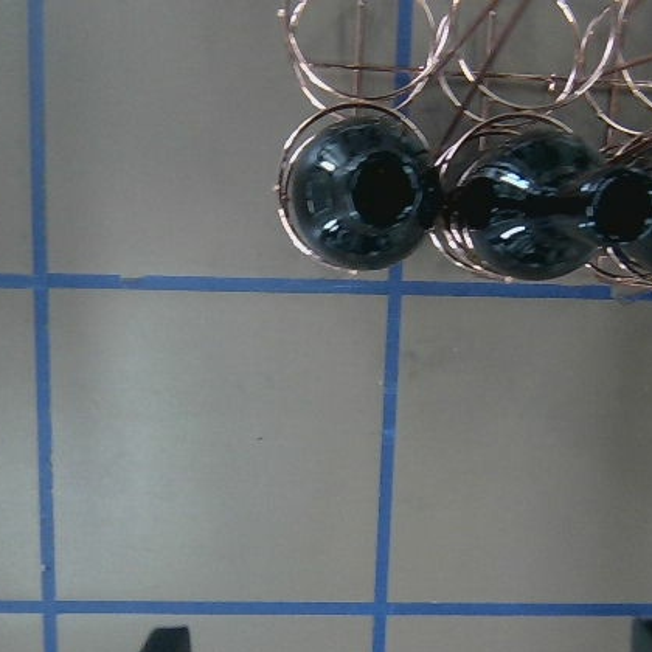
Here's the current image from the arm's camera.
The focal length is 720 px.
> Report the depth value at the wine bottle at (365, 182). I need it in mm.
Roughly 241 mm
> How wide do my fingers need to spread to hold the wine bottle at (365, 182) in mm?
Roughly 70 mm
